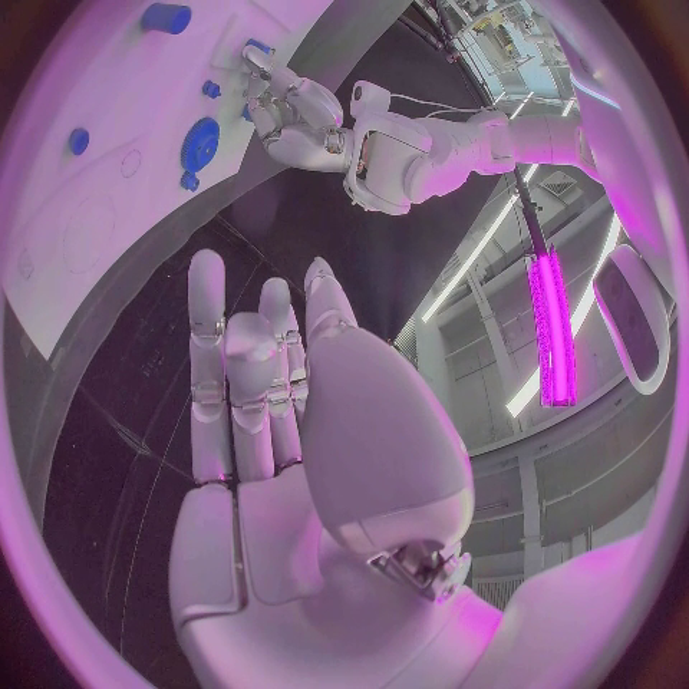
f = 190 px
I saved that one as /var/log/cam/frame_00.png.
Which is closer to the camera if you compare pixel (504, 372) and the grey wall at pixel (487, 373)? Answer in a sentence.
That's pixel (504, 372).
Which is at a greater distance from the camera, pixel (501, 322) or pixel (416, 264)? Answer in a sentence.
The more distant is pixel (501, 322).
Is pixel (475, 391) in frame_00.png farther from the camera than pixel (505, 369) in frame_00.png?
yes
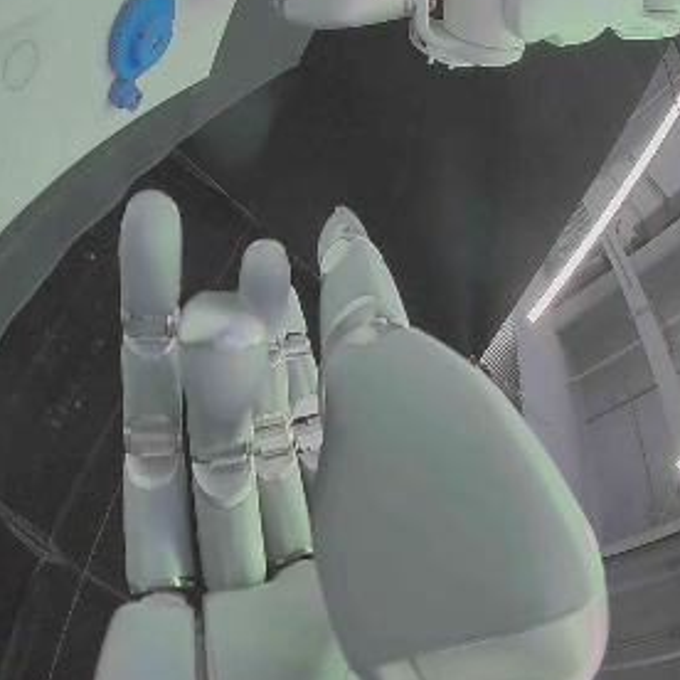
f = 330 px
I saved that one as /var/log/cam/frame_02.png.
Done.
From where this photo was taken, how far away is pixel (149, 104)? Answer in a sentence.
Pixel (149, 104) sits about 0.27 meters away.
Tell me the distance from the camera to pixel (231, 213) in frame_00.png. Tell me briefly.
0.70 meters, roughly.
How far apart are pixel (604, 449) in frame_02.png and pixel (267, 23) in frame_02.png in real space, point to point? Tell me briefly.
Roughly 3.02 meters in a straight line.
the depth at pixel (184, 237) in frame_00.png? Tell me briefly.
Roughly 0.26 meters.
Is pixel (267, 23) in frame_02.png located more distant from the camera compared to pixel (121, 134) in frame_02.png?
yes
